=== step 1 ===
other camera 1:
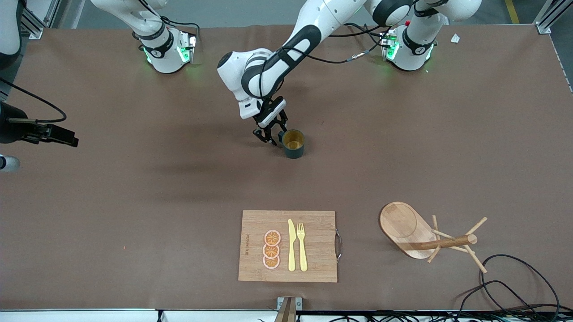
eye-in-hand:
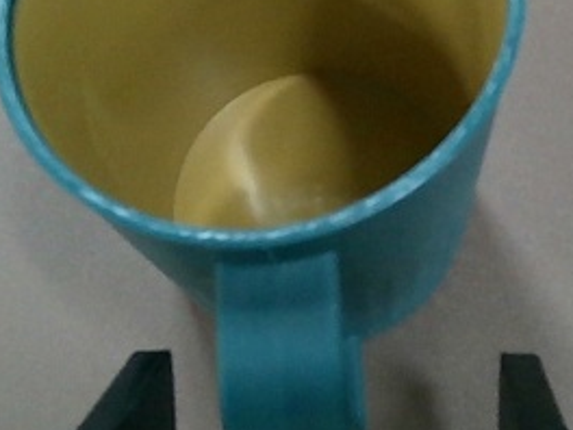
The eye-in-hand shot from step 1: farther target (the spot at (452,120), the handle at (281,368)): The spot at (452,120)
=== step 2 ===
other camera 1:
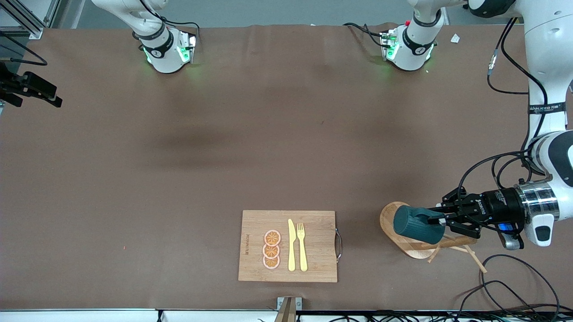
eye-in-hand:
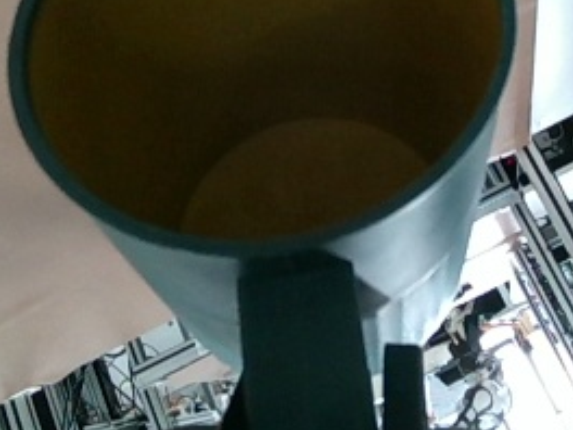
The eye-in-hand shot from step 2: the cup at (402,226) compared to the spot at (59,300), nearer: The cup at (402,226)
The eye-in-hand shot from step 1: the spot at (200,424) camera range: 20.3 cm
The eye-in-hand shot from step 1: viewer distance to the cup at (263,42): 20.9 cm
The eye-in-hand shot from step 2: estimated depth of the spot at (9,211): 93.3 cm
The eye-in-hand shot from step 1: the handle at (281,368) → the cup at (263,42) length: 11.1 cm
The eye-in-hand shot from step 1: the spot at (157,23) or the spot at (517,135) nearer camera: The spot at (157,23)
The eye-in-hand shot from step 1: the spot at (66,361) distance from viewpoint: 21.3 cm
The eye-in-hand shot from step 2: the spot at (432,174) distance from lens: 11.9 cm
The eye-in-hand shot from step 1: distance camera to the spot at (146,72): 18.6 cm
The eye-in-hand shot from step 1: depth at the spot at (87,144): 16.0 cm
